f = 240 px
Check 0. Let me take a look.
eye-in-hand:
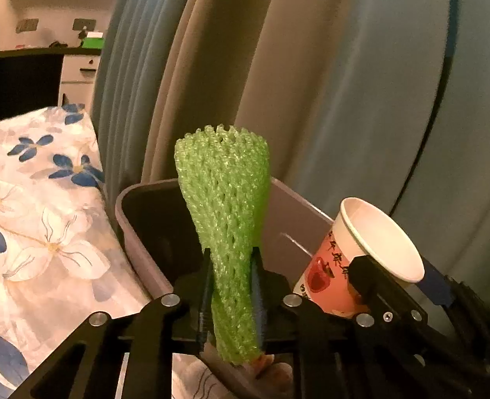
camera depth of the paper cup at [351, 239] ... 12.0 cm
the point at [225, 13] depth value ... 27.0 cm
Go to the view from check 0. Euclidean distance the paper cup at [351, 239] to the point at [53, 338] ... 19.9 cm
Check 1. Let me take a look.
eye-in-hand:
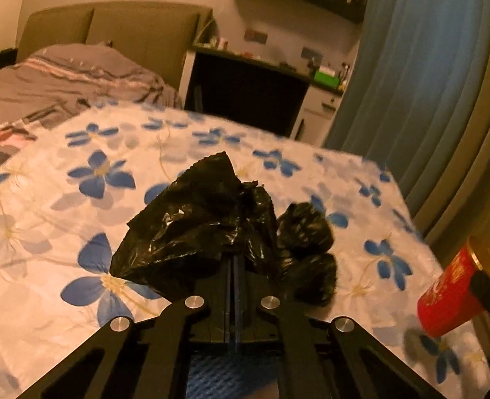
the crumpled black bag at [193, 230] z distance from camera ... 11.4 cm
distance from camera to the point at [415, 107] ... 62.2 cm
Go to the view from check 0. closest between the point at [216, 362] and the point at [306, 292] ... The point at [216, 362]
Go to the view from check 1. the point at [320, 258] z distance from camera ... 19.3 cm
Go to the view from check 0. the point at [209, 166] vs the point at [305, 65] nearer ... The point at [209, 166]
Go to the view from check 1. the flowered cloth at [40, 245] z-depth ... 16.2 cm
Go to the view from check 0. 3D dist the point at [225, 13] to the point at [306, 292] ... 36.1 cm
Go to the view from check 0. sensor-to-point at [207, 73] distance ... 31.7 cm
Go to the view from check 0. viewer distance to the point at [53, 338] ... 9.9 cm
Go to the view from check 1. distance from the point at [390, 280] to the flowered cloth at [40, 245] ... 42.0 cm
